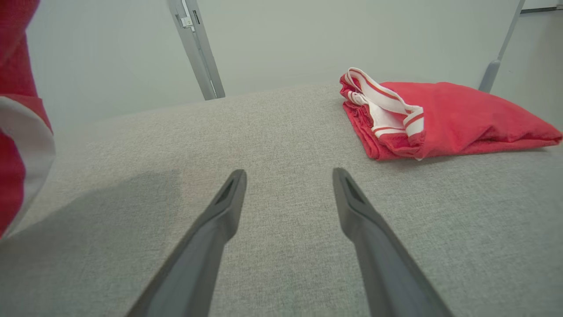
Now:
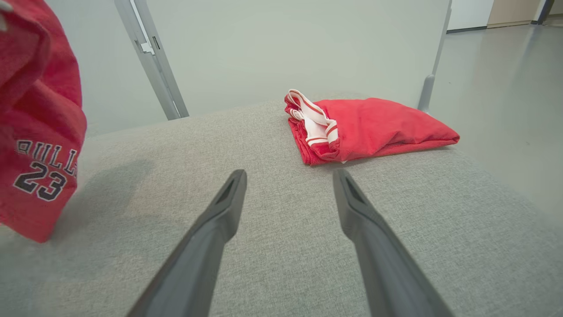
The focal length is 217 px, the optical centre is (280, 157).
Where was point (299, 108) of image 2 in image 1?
[358, 91]
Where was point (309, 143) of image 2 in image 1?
[377, 134]
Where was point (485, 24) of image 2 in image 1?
[555, 5]
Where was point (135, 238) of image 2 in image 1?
[179, 230]
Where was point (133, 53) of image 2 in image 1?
[173, 28]
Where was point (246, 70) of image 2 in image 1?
[287, 49]
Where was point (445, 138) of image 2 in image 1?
[545, 138]
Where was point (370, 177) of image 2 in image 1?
[455, 181]
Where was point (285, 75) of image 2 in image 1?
[329, 55]
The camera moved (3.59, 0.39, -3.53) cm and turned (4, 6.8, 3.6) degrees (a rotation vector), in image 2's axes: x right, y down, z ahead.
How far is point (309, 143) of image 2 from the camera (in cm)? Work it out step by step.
Match in image 1: (377, 134)
Lens distortion: small
Corrected for the turn = (377, 134) rotated by (-4, -6.8, -3.6) degrees = (346, 145)
Shift in x = 346 - 309 = 37 px
Pixels from centre = 346 - 280 = 66 px
Depth = (focal length × move right - pixels from centre × move ahead) / shift = (217 × 3.59 - 66 × (-3.53)) / 37 = (779.03 - (-232.98)) / 37 = 1012.01 / 37 = 27.4 cm
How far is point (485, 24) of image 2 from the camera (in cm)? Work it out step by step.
Match in image 1: (555, 5)
Lens distortion: too large to triangulate
Estimated depth ≈ 286.3 cm
